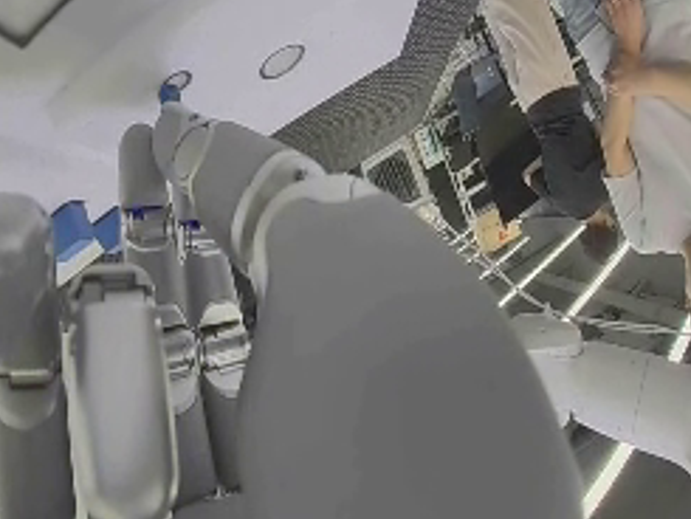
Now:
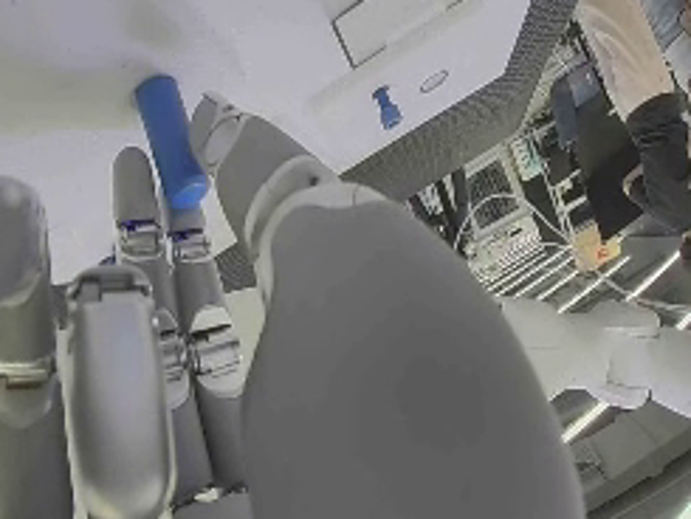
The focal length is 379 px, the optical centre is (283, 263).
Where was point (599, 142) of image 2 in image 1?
[499, 131]
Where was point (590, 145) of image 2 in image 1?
[491, 134]
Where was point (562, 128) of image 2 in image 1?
[464, 118]
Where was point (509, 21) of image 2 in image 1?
out of view
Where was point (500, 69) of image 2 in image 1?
[394, 50]
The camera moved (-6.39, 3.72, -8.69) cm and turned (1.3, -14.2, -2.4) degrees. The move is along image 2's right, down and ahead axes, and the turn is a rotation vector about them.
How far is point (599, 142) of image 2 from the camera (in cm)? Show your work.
Match in image 1: (499, 131)
Lens distortion: too large to triangulate
Depth ≈ 182.3 cm
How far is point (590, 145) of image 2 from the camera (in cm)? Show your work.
Match in image 1: (491, 134)
Lens distortion: too large to triangulate
Depth ≈ 184.9 cm
